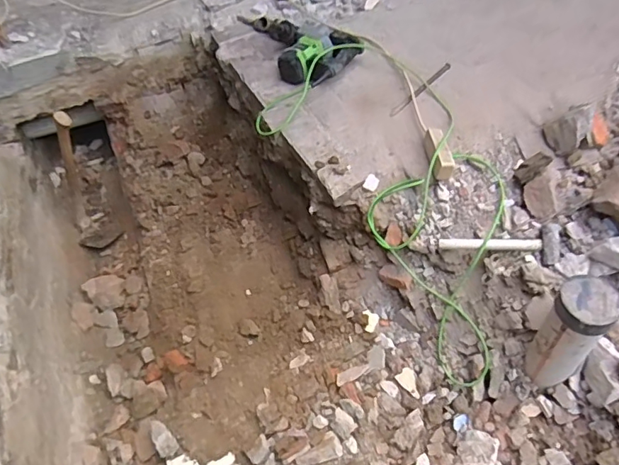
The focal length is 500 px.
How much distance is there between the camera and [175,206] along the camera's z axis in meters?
1.835

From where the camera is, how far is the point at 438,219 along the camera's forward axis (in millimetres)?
1337

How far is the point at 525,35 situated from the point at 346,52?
680 millimetres

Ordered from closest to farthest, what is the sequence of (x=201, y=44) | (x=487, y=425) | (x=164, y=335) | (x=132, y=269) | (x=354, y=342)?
(x=487, y=425)
(x=354, y=342)
(x=164, y=335)
(x=132, y=269)
(x=201, y=44)

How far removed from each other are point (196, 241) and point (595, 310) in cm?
127.9

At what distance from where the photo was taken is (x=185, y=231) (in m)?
1.827

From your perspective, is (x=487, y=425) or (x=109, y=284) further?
(x=109, y=284)

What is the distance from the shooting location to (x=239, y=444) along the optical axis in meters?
1.400

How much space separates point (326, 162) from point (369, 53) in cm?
55.2

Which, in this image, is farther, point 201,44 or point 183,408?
point 201,44

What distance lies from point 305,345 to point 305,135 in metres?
0.629

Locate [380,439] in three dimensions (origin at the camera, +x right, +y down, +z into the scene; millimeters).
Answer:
(188, 538, 1298)

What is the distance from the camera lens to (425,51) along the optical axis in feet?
5.673

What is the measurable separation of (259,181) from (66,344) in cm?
81.6

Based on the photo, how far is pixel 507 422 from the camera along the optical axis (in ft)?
4.043

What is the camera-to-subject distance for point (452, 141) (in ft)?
4.806

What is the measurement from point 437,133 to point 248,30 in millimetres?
920

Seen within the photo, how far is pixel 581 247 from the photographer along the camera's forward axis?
119.0cm

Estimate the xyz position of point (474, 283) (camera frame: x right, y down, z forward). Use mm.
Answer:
(435, 134, 1287)

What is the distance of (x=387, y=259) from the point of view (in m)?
1.460

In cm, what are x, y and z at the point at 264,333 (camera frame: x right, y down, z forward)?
(-13.2, 30.4, 153.0)

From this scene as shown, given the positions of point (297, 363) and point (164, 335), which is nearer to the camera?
point (297, 363)

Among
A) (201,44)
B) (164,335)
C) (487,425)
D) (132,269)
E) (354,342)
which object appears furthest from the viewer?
(201,44)
